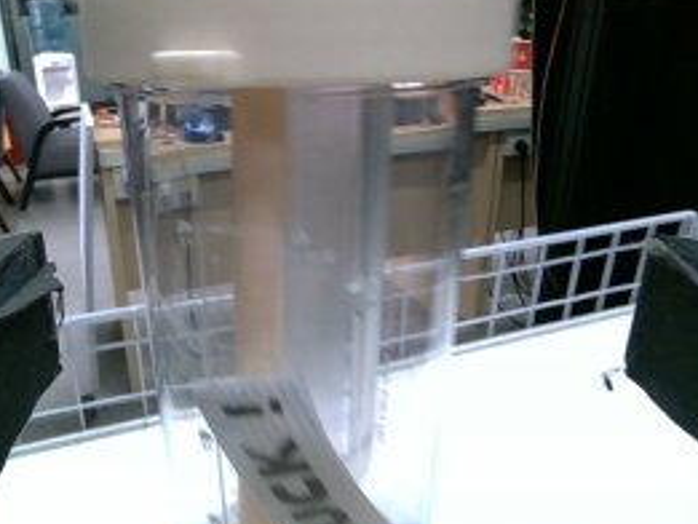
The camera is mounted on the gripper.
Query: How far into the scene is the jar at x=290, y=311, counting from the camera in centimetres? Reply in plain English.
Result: Somewhere near 11.1 cm.
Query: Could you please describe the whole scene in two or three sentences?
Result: A clear container with a pale top stands close to the camera on a bright white surface, with a strip of printed lettering near its bottom. Dark gripper parts show at the left and right edges, and a wire grid runs along the back of the surface. Behind it is an indoor room with wooden desks, a grey chair and a tall black area on the right.
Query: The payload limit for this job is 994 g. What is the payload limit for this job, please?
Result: The payload limit for this job is 994 g.
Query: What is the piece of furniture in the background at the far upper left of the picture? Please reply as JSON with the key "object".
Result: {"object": "chair"}
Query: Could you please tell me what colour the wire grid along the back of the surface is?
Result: The wire grid is white.
